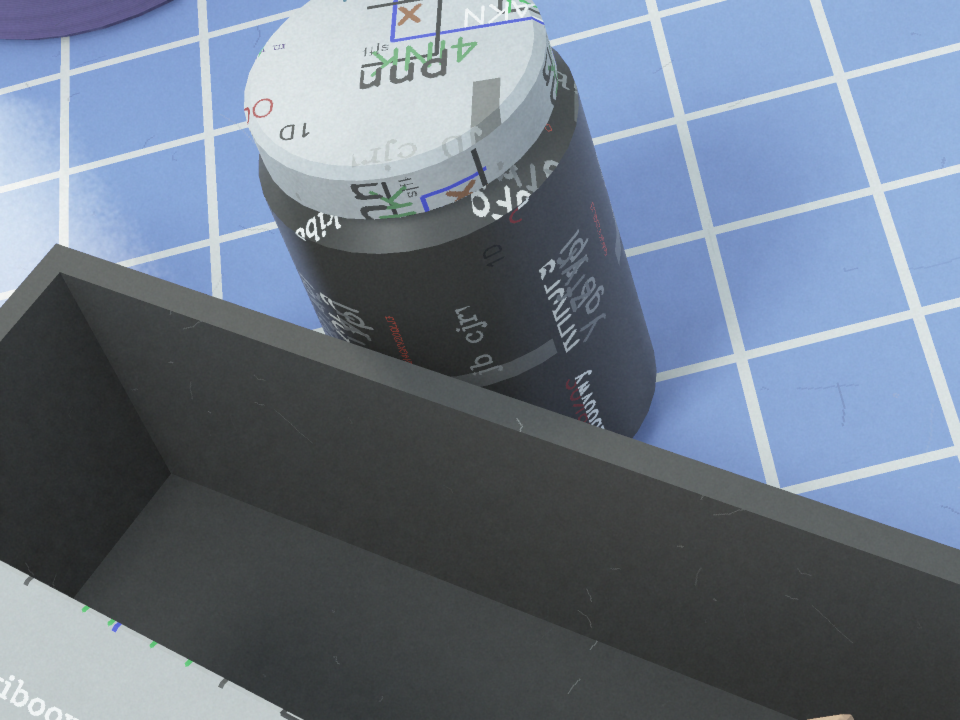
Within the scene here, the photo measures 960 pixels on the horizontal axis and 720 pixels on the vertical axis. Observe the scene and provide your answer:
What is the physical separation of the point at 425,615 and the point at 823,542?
0.412 feet

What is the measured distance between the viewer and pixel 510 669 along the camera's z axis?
0.51m

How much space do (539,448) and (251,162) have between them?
0.21 meters

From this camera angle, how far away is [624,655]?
507 mm

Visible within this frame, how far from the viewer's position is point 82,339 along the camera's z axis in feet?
1.75

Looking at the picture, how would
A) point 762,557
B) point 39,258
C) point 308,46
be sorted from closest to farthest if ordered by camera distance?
point 762,557
point 308,46
point 39,258

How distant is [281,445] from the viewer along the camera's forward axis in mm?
525

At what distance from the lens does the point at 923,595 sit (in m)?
0.42

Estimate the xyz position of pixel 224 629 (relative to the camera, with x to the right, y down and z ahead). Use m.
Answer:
(-0.057, 0.060, 0.538)

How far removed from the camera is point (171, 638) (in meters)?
0.54

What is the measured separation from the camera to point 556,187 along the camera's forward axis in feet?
1.58

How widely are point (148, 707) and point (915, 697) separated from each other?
14.4 centimetres

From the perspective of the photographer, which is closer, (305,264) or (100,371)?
(305,264)

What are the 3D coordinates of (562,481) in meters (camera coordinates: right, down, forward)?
(0.016, 0.023, 0.465)

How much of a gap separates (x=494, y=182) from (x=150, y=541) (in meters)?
0.14

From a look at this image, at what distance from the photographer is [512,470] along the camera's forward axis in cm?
47.3

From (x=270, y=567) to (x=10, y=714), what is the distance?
132mm

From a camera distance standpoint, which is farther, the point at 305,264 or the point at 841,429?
the point at 841,429

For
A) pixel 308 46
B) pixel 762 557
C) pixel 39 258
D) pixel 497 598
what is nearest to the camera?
pixel 762 557

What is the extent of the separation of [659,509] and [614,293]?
78 millimetres

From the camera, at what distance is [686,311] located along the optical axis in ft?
1.87

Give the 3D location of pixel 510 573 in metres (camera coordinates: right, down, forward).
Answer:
(0.006, 0.045, 0.510)
